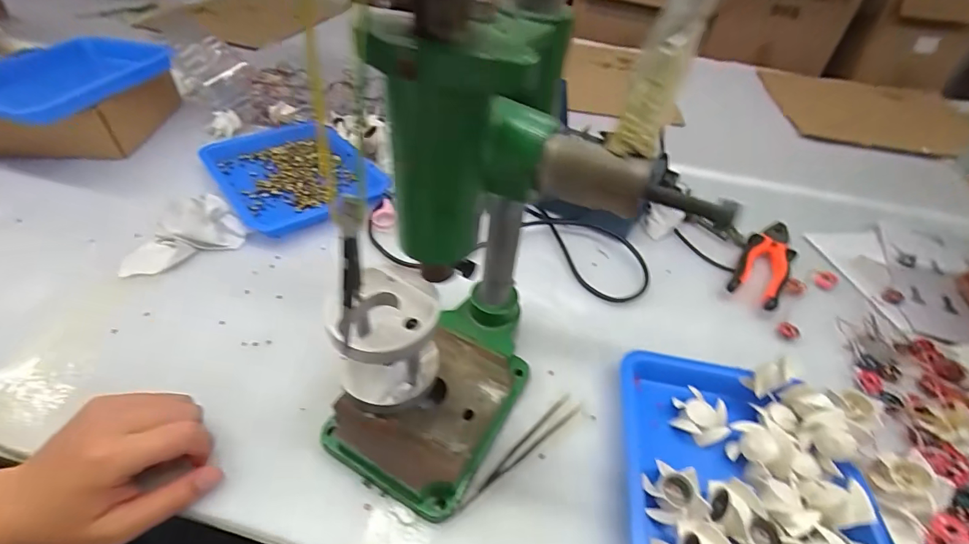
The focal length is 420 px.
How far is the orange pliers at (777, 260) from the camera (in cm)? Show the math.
Edges: (781, 222), (767, 310)
Actual span parallel to the image plane ~ 10.7 cm
Apparent span = sqrt((781 - 767)**2 + (310 - 222)**2) = 89 px
Depth = focal length * actual span / apparent span = 420 * 10.7 / 89 = 50.5 cm
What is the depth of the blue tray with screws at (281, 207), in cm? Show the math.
Edges: (232, 211), (374, 163)
Actual span parallel to the image plane ~ 19.9 cm
Apparent span = sqrt((374 - 232)**2 + (211 - 163)**2) = 150 px
Depth = focal length * actual span / apparent span = 420 * 19.9 / 150 = 55.7 cm
